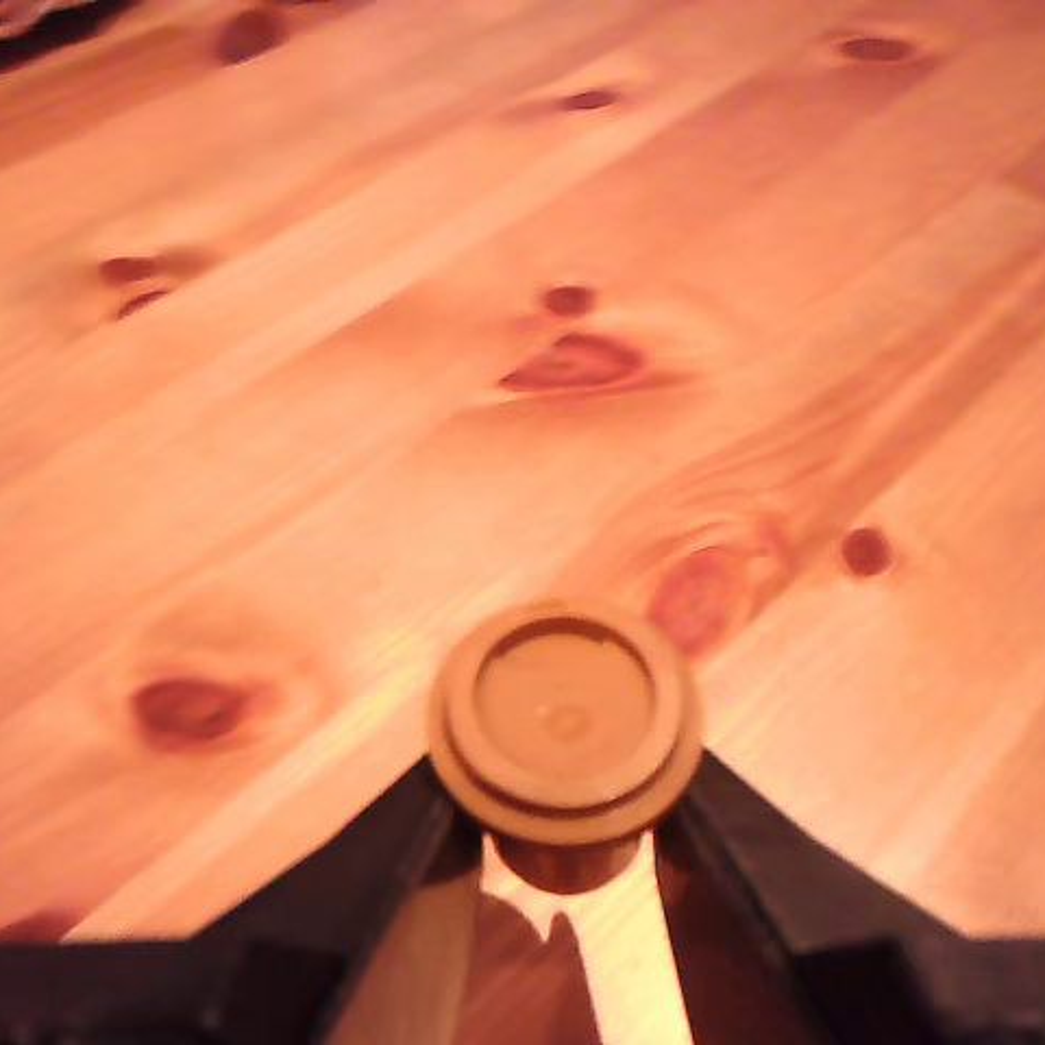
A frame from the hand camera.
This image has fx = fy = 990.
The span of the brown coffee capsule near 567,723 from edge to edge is 29 millimeters.
